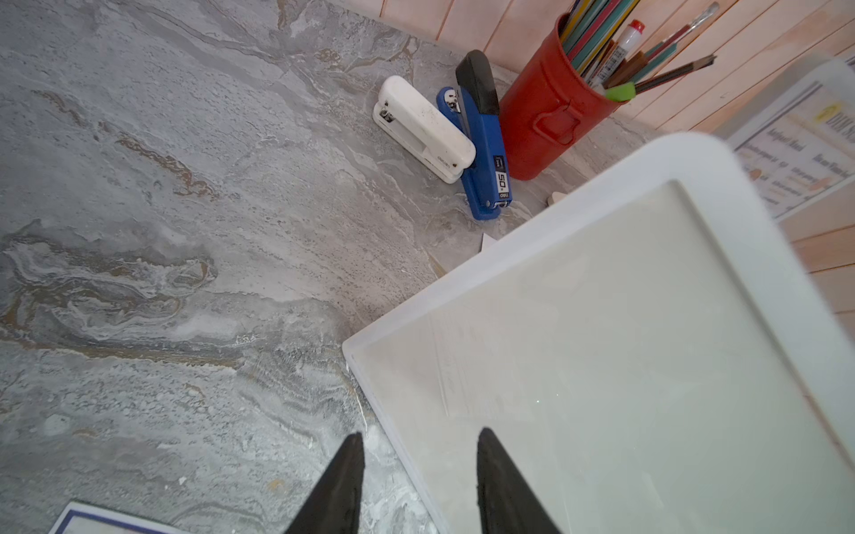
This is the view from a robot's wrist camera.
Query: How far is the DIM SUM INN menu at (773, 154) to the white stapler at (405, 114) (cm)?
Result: ~28.0 centimetres
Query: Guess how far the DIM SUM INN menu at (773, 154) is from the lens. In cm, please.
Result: The DIM SUM INN menu at (773, 154) sits about 21.6 centimetres away.
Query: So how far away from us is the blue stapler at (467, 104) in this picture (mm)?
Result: Estimated at 298 millimetres.
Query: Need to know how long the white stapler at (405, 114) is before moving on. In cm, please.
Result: Estimated 10.1 centimetres.
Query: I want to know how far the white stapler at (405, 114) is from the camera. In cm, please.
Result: The depth is 27.2 centimetres.
